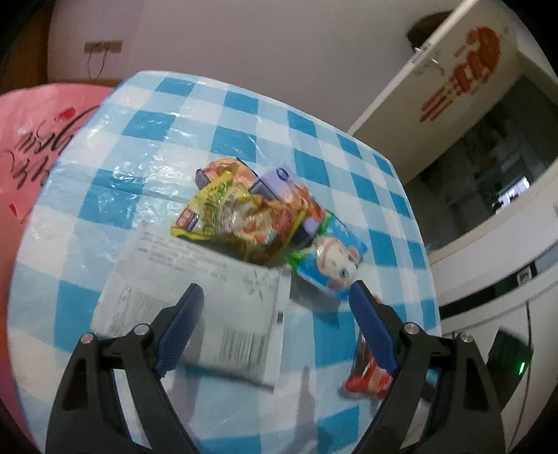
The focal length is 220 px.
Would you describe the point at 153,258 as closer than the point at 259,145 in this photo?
Yes

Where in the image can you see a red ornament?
[464, 70]

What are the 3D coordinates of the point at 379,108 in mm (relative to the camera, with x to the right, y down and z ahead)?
(510, -591, 848)

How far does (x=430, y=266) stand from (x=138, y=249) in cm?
148.4

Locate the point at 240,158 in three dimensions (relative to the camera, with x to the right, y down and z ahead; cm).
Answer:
(-4.2, -8.3, 24.1)

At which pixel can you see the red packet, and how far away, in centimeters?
(366,377), 15.4 centimeters

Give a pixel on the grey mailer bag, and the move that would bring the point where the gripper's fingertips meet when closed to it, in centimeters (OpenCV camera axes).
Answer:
(226,308), offset (-3.4, 2.1, 0.8)

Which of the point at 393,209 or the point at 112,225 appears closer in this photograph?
the point at 112,225

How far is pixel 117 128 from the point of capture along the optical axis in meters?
0.179

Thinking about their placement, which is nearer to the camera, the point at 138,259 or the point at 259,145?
the point at 138,259

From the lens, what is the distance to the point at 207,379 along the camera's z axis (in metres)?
0.125

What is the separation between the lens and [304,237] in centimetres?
19.3

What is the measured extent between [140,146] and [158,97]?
11.0 cm

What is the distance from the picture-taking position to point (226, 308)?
5.46 inches

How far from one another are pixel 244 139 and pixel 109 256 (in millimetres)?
209

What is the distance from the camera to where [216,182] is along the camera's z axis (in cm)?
18.0

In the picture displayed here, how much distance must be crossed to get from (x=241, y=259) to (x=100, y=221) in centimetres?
12.9

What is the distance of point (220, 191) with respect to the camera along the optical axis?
170 mm

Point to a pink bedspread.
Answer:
(38,140)

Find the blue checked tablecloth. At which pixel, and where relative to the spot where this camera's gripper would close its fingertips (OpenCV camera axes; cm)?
(244,115), offset (-4.7, -20.3, 15.6)

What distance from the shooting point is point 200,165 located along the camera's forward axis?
211mm

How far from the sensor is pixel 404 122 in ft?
3.154

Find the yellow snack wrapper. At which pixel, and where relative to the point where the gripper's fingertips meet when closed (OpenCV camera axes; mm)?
(241, 224), offset (-26, -38, 31)
